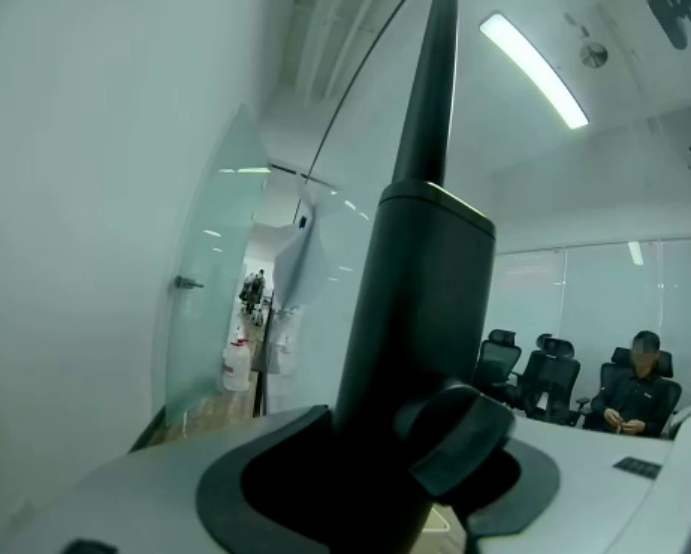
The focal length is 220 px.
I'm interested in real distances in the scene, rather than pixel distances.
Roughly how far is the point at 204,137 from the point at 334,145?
1.569 m

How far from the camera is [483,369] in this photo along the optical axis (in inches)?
82.40

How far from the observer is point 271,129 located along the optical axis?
7.195 ft

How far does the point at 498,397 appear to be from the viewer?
186.3cm

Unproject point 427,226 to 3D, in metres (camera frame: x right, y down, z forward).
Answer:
(0.034, -0.022, 0.091)

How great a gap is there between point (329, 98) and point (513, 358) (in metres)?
3.572

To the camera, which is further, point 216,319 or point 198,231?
point 216,319

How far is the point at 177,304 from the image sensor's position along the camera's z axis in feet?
4.225

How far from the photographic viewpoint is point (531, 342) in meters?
2.235

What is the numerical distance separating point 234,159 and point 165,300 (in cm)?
110.1

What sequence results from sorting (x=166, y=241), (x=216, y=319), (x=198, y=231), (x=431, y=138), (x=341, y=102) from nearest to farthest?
(x=431, y=138) → (x=166, y=241) → (x=198, y=231) → (x=216, y=319) → (x=341, y=102)

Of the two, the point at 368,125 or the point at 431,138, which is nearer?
the point at 431,138

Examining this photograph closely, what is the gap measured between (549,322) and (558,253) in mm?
890

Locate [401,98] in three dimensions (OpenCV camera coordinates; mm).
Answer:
(593, -2103, 2234)

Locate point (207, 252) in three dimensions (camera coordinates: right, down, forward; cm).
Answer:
(-99.6, -18.8, 152.7)

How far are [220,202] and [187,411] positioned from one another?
5.213 ft

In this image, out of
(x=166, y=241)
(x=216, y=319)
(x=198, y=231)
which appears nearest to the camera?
(x=166, y=241)

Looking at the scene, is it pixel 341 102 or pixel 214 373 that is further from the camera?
pixel 341 102

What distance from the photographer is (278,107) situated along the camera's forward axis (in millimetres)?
2200

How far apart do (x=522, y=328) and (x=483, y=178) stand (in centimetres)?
239.9

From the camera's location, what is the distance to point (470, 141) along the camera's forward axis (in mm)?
2586

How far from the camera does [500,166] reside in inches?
112.50

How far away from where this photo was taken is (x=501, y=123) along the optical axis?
2105mm
